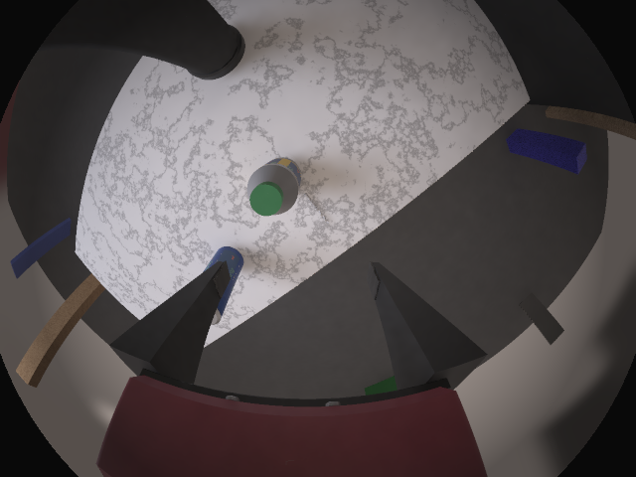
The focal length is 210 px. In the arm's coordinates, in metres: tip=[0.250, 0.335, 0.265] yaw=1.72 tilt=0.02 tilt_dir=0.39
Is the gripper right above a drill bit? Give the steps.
Drill bit: pixel (315, 206)
Spot straight below the gripper: (303, 202)
Offset right in the picture ~ 0.018 m
Offset up in the picture ~ -0.006 m
Picture right, in the arm's axes = (cos(yaw), sin(yaw)) = (cos(1.72), sin(1.72)) = (-0.149, 0.989)
Picture up, in the arm's axes = (-sin(yaw), cos(yaw)) = (-0.989, -0.149)
Move = offset right * picture right + offset up * picture up = 0.018 * (-0.149, 0.989) + (-0.006) * (-0.989, -0.149) = (0.003, 0.019) m
Goal = tip + move = (0.250, 0.335) + (0.003, 0.019) = (0.253, 0.354) m
Distance to move = sqrt(0.003**2 + 0.019**2) = 0.019 m
Lined up (within 0.02 m)? 0.019 < 0.02, so yes
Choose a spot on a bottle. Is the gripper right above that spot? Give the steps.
Bottle: pixel (270, 192)
Spot straight below the gripper: (303, 202)
Offset right in the picture ~ -0.024 m
Offset up in the picture ~ 0.046 m
Picture right, in the arm's axes = (cos(yaw), sin(yaw)) = (cos(1.72), sin(1.72)) = (-0.149, 0.989)
Picture up, in the arm's axes = (-sin(yaw), cos(yaw)) = (-0.989, -0.149)
Move = offset right * picture right + offset up * picture up = -0.024 * (-0.149, 0.989) + 0.046 * (-0.989, -0.149) = (-0.042, -0.031) m
Goal = tip + move = (0.250, 0.335) + (-0.042, -0.031) = (0.208, 0.304) m
Distance to move = sqrt((-0.042)**2 + (-0.031)**2) = 0.052 m
Lined up (within 0.02 m)? 0.052 >= 0.02, so no
